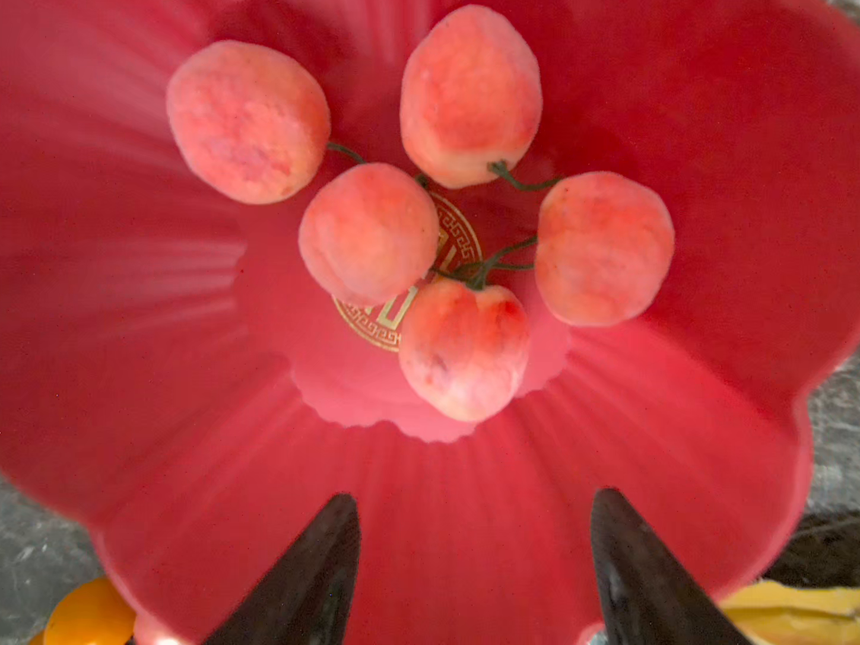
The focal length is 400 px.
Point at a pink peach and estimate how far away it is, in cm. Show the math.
Location: (605, 235)
Edges: (537, 243), (672, 256)
Span in pixels = sqrt((672 - 537)**2 + (256 - 243)**2) = 136 px
Physical span ~ 3.6 cm
Depth = focal length * physical span / span in pixels = 400 * 3.6 / 136 = 10.6 cm
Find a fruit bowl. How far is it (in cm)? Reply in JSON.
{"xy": [154, 371], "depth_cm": 14.3}
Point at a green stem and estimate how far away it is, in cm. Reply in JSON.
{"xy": [498, 168], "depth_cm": 11.6}
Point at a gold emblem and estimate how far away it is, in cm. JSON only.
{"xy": [375, 322], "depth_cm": 15.6}
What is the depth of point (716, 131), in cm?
10.1
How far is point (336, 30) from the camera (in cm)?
12.6
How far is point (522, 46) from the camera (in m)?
0.103
